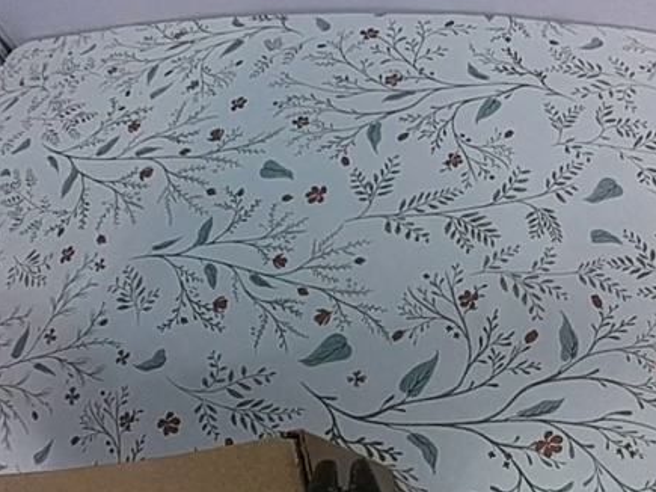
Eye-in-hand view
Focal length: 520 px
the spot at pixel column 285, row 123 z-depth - 17.3 in
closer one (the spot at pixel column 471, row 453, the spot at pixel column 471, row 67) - the spot at pixel column 471, row 453
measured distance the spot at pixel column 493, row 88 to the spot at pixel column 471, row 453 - 11.4 in
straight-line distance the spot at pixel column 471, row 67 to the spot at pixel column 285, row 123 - 6.8 in
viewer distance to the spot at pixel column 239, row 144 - 17.3 in
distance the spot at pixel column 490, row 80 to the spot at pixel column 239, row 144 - 8.9 in
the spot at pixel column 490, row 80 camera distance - 16.1 in
